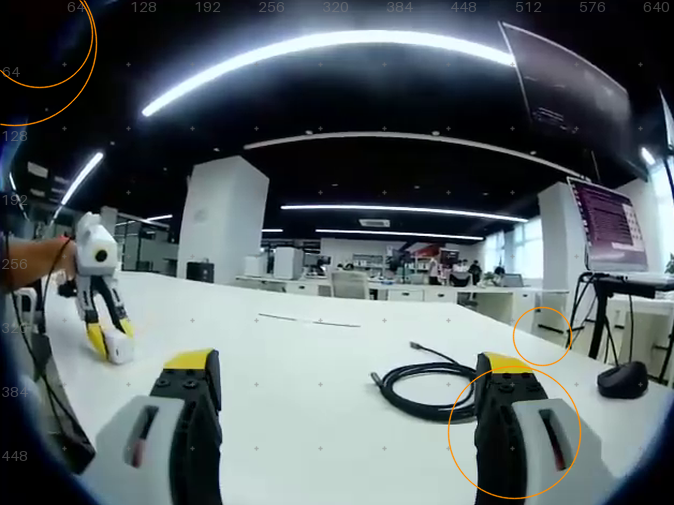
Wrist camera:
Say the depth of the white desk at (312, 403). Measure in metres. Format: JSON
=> {"value_m": 0.20}
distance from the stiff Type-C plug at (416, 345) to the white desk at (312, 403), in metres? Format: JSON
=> {"value_m": 0.26}
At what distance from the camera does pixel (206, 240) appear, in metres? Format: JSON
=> {"value_m": 3.01}
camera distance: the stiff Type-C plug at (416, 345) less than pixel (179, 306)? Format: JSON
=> {"value": true}
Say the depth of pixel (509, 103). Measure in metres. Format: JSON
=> {"value_m": 1.59}
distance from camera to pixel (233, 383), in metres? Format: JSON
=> {"value_m": 0.22}
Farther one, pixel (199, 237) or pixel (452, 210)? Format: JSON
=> {"value": "pixel (452, 210)"}
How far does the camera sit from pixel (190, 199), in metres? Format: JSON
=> {"value_m": 3.21}
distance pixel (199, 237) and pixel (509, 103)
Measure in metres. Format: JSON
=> {"value_m": 4.59}
